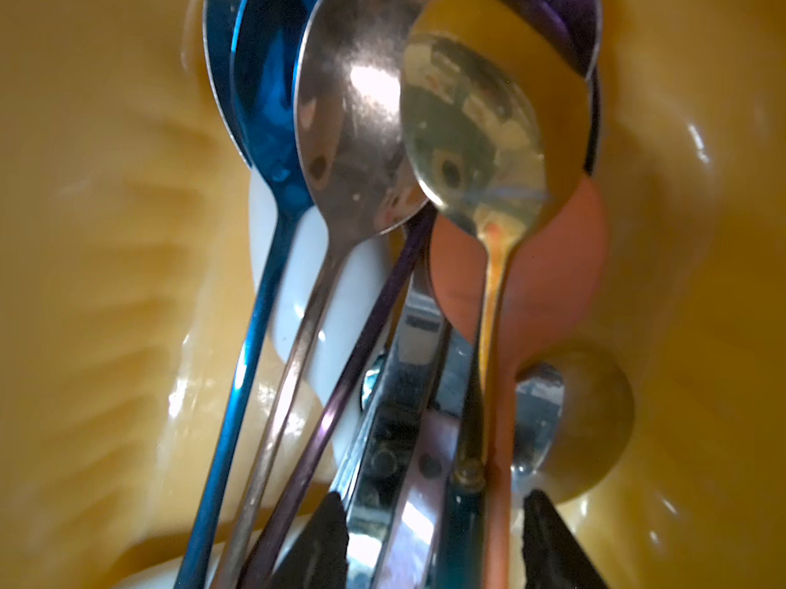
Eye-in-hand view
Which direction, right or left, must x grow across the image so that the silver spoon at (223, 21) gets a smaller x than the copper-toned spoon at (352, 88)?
Right.
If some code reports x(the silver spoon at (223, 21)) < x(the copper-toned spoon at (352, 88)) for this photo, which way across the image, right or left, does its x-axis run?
Right.
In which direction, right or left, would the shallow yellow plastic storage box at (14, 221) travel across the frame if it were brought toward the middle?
Right.
